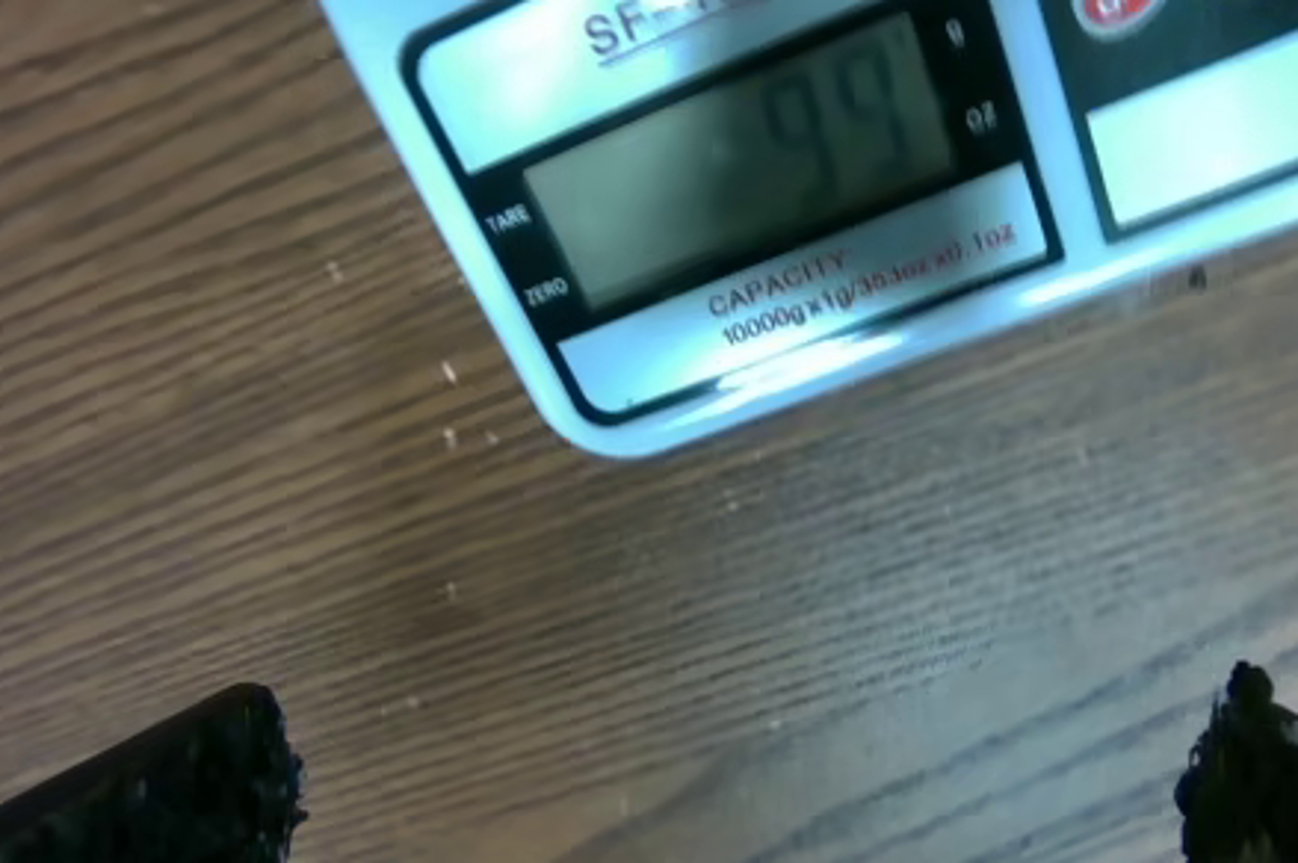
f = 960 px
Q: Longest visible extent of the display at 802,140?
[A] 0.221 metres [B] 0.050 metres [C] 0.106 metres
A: [B] 0.050 metres
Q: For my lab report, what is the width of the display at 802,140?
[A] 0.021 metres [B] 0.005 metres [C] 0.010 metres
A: [A] 0.021 metres
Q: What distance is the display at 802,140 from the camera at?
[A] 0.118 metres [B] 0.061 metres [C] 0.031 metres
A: [A] 0.118 metres
